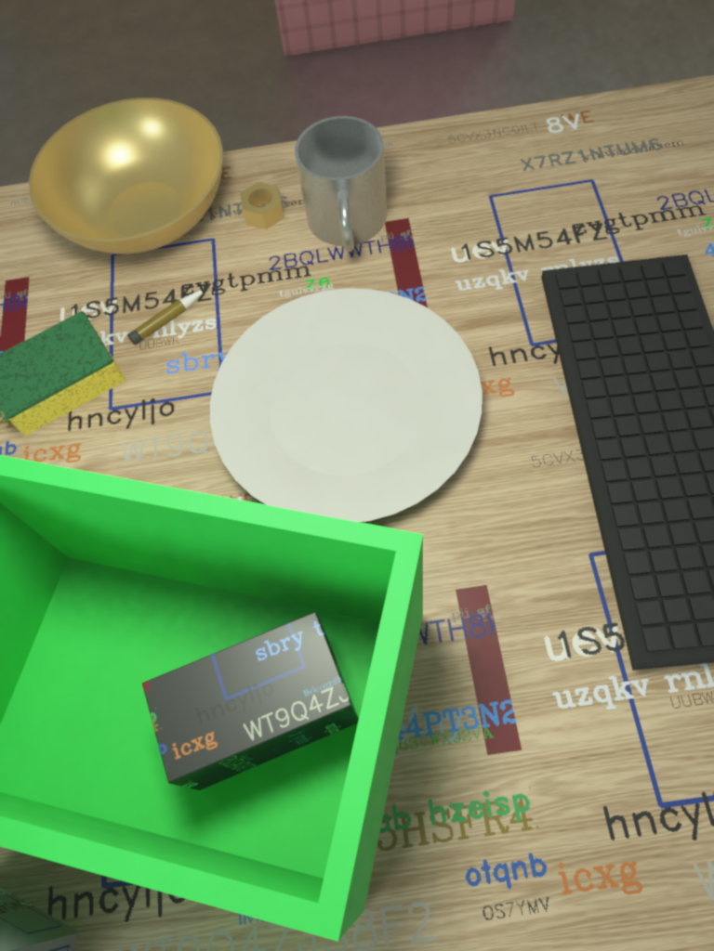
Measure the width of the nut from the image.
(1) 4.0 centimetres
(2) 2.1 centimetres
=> 1
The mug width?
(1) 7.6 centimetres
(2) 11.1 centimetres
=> 1
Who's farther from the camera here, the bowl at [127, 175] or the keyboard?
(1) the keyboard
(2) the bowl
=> 2
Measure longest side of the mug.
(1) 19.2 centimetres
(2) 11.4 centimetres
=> 2
